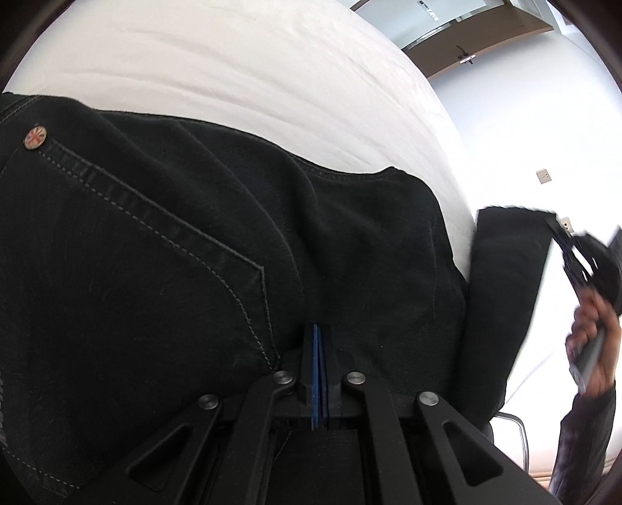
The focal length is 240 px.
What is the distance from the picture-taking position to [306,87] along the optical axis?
0.858ft

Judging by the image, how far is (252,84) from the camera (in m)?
0.206

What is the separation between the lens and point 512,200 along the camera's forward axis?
47.61 inches

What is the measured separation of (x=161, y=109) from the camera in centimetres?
14.3

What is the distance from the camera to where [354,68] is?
389 mm

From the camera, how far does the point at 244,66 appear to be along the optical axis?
0.678ft

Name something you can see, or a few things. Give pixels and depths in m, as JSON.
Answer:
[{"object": "white bed", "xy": [241, 65], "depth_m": 0.204}]

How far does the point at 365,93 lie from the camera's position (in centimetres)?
36.7
